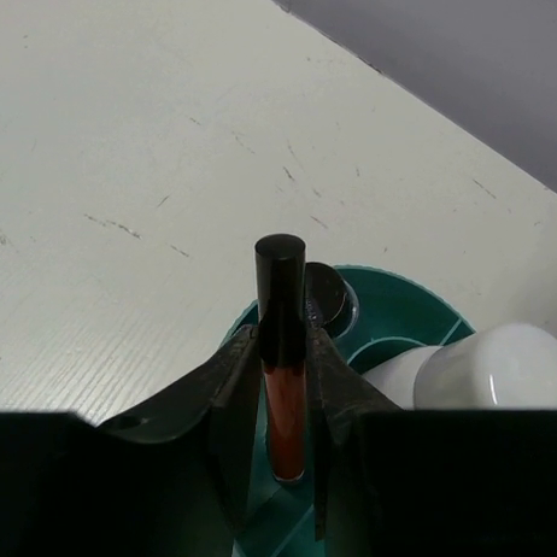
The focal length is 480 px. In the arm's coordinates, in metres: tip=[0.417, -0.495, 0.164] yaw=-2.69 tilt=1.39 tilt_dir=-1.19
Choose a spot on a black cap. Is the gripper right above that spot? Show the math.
Black cap: at (280, 254)
Spot straight below the gripper: (282, 337)
Error right in the image ≈ -0.011 m
Error up in the image ≈ 0.009 m
Image right, in the arm's axes = (cos(yaw), sin(yaw)) = (cos(-2.69), sin(-2.69)) = (-0.900, -0.436)
Image up, in the arm's axes = (-sin(yaw), cos(yaw)) = (0.436, -0.900)
Move = error right * image right + error up * image up = -0.011 * (-0.900, -0.436) + 0.009 * (0.436, -0.900) = (0.014, -0.003) m
Target = tip + move = (0.417, -0.495) + (0.014, -0.003) = (0.431, -0.498) m
Distance to move = sqrt(0.014^2 + (-0.003)^2) = 0.014 m
Lined up (within 0.02 m)? 0.014 < 0.02, so yes
